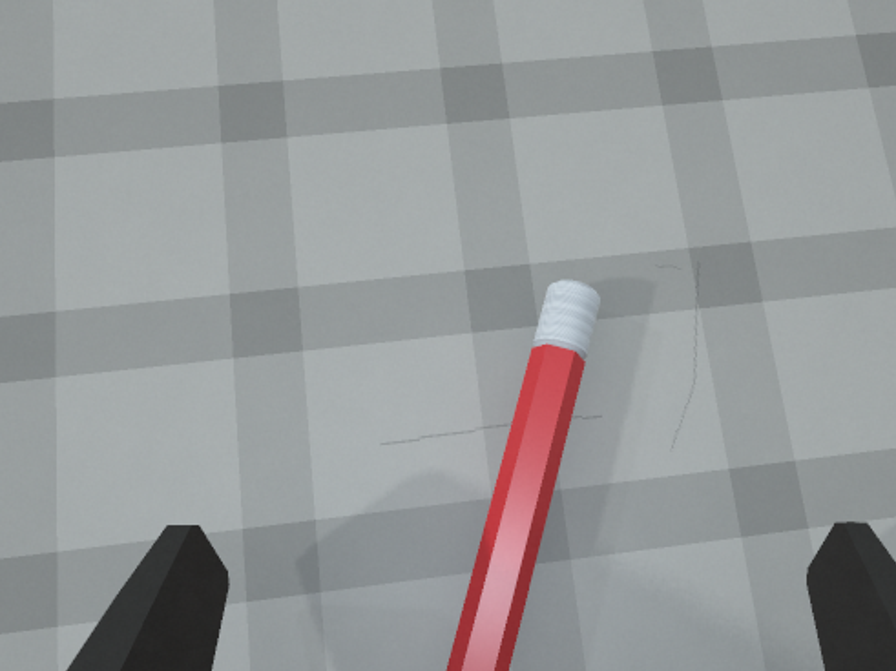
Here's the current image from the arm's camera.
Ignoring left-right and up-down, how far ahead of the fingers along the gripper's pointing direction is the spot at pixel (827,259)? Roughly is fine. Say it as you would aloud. Six centimetres.
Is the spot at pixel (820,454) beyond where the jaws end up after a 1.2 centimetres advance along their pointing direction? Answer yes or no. Yes.
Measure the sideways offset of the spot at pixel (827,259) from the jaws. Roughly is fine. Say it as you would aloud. Right by six centimetres.
